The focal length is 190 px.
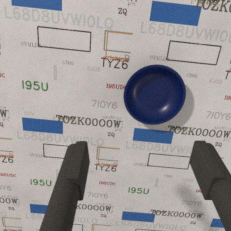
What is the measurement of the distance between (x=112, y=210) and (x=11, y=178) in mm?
176

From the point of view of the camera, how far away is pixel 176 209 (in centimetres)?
33.0

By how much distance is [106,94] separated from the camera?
259 mm

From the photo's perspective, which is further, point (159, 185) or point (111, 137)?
point (159, 185)

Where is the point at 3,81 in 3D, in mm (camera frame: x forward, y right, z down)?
(257, -147, -44)

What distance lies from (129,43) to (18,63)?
14.3cm

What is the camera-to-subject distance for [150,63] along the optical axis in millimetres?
243

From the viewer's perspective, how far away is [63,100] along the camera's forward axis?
0.264m

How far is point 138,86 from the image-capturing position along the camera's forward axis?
0.820ft

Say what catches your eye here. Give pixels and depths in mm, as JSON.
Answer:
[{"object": "bowl", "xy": [154, 94], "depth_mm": 253}]

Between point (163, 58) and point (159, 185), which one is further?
point (159, 185)

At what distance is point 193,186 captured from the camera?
1.020 feet

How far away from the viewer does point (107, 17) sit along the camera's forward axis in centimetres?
22.6

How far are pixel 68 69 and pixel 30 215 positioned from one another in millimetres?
267

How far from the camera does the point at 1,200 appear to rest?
33.1 centimetres

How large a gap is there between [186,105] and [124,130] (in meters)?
0.093

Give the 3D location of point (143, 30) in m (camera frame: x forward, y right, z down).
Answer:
(0.229, 0.034, -0.101)
